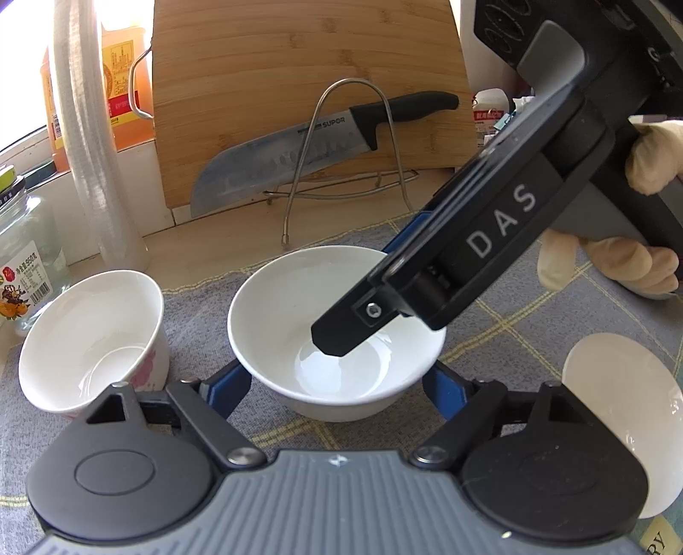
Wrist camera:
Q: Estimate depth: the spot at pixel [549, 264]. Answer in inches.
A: Looks like 3.7 inches.
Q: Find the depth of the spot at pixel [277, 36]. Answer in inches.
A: Roughly 9.2 inches from the viewpoint.
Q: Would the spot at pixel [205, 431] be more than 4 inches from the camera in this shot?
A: No.
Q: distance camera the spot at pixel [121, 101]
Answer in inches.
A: Maybe 9.1 inches.
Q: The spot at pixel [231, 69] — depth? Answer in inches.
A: I'd estimate 9.1 inches.
